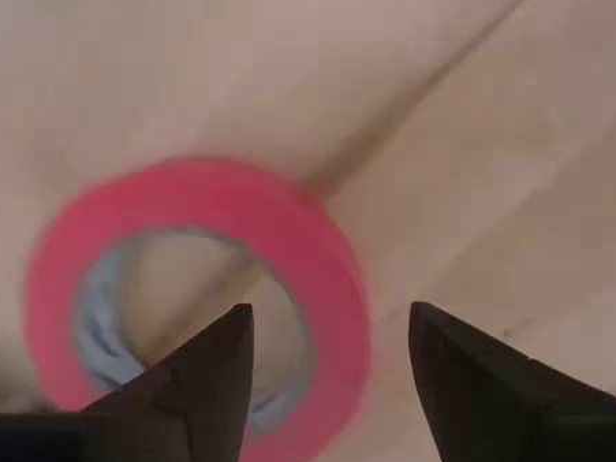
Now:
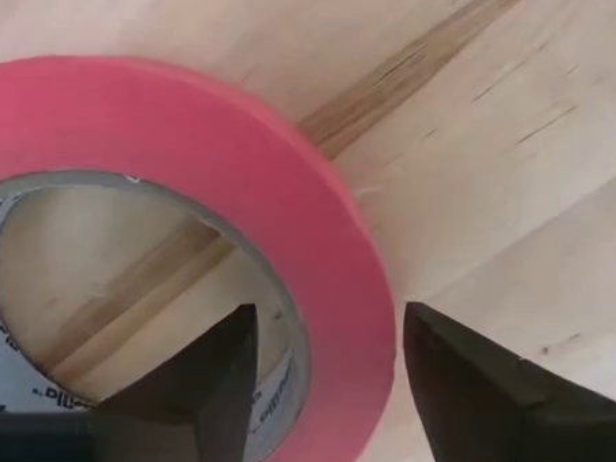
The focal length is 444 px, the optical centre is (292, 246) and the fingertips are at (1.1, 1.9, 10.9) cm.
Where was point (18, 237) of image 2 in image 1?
[130, 274]
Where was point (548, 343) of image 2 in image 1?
[506, 328]
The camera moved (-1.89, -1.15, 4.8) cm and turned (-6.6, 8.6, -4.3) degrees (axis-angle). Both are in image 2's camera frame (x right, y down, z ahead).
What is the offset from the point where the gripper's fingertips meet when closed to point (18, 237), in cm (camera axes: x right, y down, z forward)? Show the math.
Same point in image 1: (130, 274)
Lens distortion: small
With the camera's turn undone = (130, 274) rotated by (6.6, -8.6, 4.3) degrees = (49, 207)
Shift in x = 49 - 18 = 31 px
Pixels from centre = 49 - 292 = -243 px
Depth = (focal length · move right - pixels from centre · move ahead) / shift = (444 · (-1.89) - (-243) · 4.8) / 31 = (-839.16 - (-1166.4)) / 31 = 327.24 / 31 = 10.6 cm
Right of the camera = (x - centre x) · depth / focal length = (18 - 292) · 10.6 / 444 = -6.5 cm
Down from the camera = (y - centre y) · depth / focal length = (237 - 246) · 10.6 / 444 = -0.2 cm
Offset = (right, down, depth) - fingertips = (-6.5, -0.2, 10.6) - (1.1, 1.9, 10.9) = (-7.6, -2.1, -0.3) cm
Between the fingers? no
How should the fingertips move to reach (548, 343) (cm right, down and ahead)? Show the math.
Same point in image 1: (506, 328)
Lens distortion: small
With the camera's turn undone = (506, 328) rotated by (6.6, -8.6, 4.3) degrees = (422, 285)
Shift in x = 422 - 548 = -126 px
Pixels from centre = 422 - 292 = 130 px
Depth = (focal length · move right - pixels from centre · move ahead) / shift = (444 · (-1.89) - 130 · 4.8) / (-126) = (-839.16 - 624) / (-126) = -1463.16 / (-126) = 11.6 cm
Right of the camera = (x - centre x) · depth / focal length = (548 - 292) · 11.6 / 444 = 6.7 cm
Down from the camera = (y - centre y) · depth / focal length = (343 - 246) · 11.6 / 444 = 2.5 cm
Offset = (right, down, depth) - fingertips = (6.7, 2.5, 11.6) - (1.1, 1.9, 10.9) = (5.6, 0.6, 0.7) cm
Between the fingers? no
